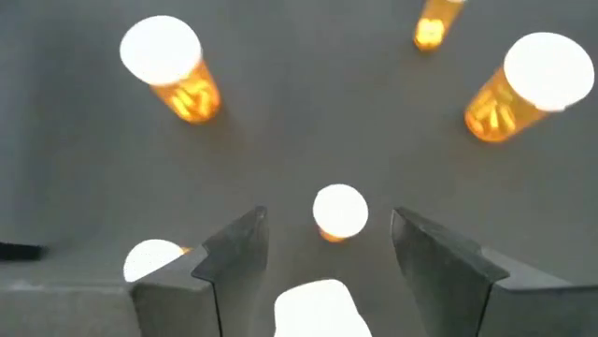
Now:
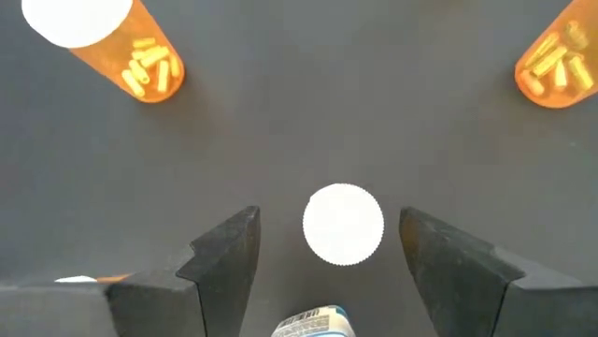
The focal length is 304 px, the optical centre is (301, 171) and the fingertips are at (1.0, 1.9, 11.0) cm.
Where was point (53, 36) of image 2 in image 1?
[138, 72]
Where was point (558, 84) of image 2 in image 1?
[492, 126]
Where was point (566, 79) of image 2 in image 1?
[498, 122]
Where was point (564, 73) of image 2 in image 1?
[497, 118]
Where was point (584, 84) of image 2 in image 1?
[510, 127]
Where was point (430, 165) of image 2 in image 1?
[403, 178]
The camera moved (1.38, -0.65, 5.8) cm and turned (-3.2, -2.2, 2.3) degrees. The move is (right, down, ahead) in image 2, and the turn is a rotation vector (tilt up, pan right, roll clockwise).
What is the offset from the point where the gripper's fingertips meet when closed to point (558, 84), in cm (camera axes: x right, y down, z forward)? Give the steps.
Match in image 1: (492, 126)
Lens distortion: small
With the camera's turn undone = (492, 126) rotated by (3.2, 2.2, -2.3) degrees = (508, 99)
Disparity in x = 508 - 558 = -50 px
Pixels from centre = 508 - 301 = 207 px
Depth = (focal length * move right - pixels from centre * move ahead) / disparity = (304 * 1.38 - 207 * 5.8) / (-50) = (419.52 - 1200.6) / (-50) = -781.08 / (-50) = 15.6 cm
Right of the camera ~ 13.4 cm
Down from the camera ~ -4.5 cm
From the fingertips = (right, down, depth) - fingertips = (13.4, -4.5, 15.6) - (1.0, 1.9, 11.0) = (12.4, -6.4, 4.6) cm
Between the fingers? no
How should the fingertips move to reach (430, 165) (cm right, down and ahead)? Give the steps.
Match in image 1: (403, 178)
Lens distortion: small
With the camera's turn undone = (403, 178) rotated by (3.2, 2.2, -2.3) degrees = (416, 157)
Disparity in x = 416 - 430 = -14 px
Pixels from centre = 416 - 301 = 115 px
Depth = (focal length * move right - pixels from centre * move ahead) / disparity = (304 * 1.38 - 115 * 5.8) / (-14) = (419.52 - 667) / (-14) = -247.48 / (-14) = 17.7 cm
Right of the camera = (x - centre x) * depth / focal length = (430 - 301) * 17.7 / 304 = 7.5 cm
Down from the camera = (y - centre y) * depth / focal length = (165 - 171) * 17.7 / 304 = -0.3 cm
From the fingertips = (right, down, depth) - fingertips = (7.5, -0.3, 17.7) - (1.0, 1.9, 11.0) = (6.5, -2.2, 6.7) cm
Between the fingers? no
